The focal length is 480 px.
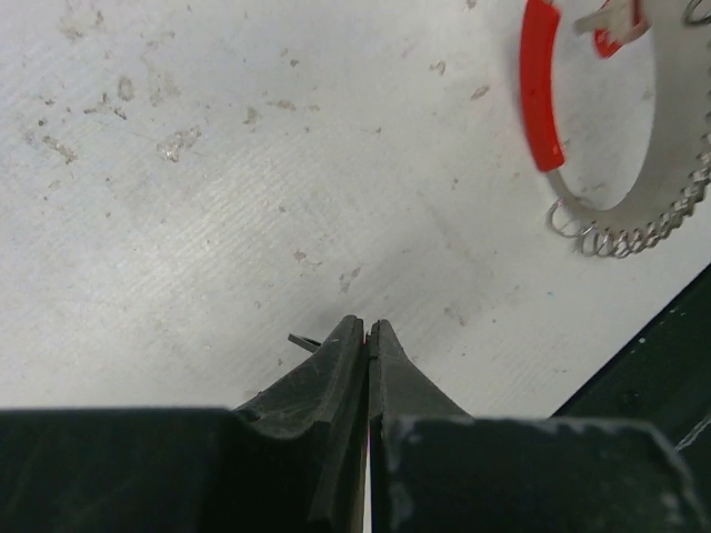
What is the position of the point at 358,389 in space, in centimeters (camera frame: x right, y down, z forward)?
(0.1, 2.8, 10.8)

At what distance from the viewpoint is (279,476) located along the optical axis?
4.8 cm

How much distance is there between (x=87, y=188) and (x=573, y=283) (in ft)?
0.79

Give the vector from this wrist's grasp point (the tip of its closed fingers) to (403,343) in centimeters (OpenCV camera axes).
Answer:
(2.0, 2.0, 9.1)

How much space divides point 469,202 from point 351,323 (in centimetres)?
13.0

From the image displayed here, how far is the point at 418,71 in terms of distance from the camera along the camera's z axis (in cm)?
23.6

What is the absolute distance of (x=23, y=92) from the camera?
0.22 meters

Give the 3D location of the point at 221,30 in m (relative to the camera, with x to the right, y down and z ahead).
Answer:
(-0.061, -0.109, 0.225)

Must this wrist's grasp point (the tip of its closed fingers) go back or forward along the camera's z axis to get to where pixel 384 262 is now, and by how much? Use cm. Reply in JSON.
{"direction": "forward", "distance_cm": 8.8}

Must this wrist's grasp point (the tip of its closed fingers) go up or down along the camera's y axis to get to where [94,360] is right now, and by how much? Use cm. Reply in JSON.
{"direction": "down", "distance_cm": 2.4}

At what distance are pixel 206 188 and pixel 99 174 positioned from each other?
4.6cm

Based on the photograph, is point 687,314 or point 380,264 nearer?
point 380,264

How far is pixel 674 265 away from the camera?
0.26m

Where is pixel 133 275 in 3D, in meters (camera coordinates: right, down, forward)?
(-0.101, 0.004, 0.225)

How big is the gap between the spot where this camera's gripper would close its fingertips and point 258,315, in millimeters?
96

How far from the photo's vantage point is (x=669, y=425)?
0.850ft

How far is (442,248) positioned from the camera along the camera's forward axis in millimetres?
241

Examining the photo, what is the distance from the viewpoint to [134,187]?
0.22m

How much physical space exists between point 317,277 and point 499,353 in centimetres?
10.2

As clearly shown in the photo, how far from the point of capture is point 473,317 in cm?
24.4

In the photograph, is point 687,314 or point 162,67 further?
point 687,314

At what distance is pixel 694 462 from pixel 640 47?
235 mm

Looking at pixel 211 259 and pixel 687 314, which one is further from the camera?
pixel 687 314

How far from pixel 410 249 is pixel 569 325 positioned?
0.10 m

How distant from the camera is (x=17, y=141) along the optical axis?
217 millimetres
